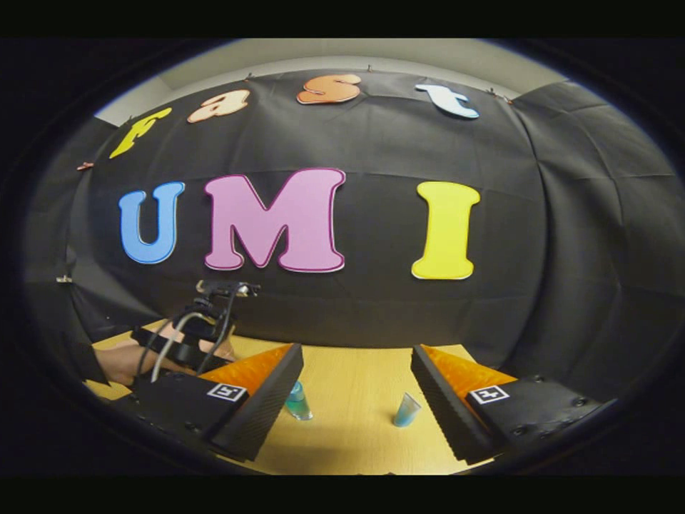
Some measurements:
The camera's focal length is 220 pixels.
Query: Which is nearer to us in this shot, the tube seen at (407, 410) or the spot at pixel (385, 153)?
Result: The tube seen at (407, 410) is closest.
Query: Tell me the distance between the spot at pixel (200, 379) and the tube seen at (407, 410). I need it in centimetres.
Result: 32.0 centimetres or so.
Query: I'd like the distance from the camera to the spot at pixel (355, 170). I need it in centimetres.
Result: Roughly 44.4 centimetres from the viewpoint.
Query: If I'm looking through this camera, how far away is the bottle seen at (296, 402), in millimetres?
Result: Looks like 248 millimetres.
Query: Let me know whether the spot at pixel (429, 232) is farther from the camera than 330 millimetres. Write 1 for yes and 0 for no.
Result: 1
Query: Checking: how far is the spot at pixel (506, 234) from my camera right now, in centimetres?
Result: 45.4 centimetres.
